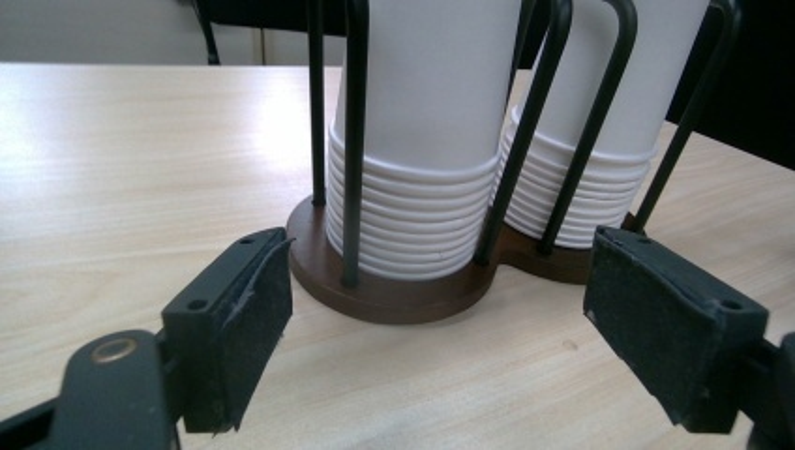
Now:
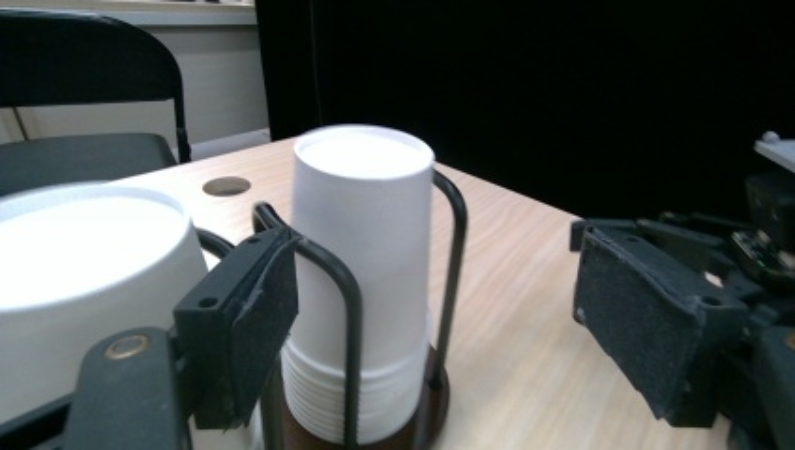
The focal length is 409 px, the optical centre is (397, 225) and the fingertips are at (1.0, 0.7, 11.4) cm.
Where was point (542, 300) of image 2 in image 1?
[762, 227]
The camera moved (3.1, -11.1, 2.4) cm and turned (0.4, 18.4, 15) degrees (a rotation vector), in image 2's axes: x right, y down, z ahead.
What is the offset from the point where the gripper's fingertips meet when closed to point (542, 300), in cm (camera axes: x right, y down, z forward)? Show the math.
Match in image 1: (762, 227)
Lens distortion: small
With the camera's turn undone = (762, 227) rotated by (-0.4, -18.4, -15) degrees = (566, 167)
Shift in y = 167 - 300 = -133 px
Pixels from centre = 167 - 225 = -58 px
Depth = (focal length × move down - pixels from centre × move ahead) / shift = (409 × (-11.1) - (-58) × 2.4) / (-133) = (-4539.9 - (-139.2)) / (-133) = -4400.7 / (-133) = 33.1 cm
Right of the camera = (x - centre x) × depth / focal length = (542 - 397) × 33.1 / 409 = 11.7 cm
Down from the camera = (y - centre y) × depth / focal length = (300 - 225) × 33.1 / 409 = 6.1 cm
Offset = (right, down, depth) - fingertips = (11.7, 6.1, 33.1) - (1.0, 0.7, 11.4) = (10.7, 5.4, 21.7) cm
Is that point where the fingertips would close? no
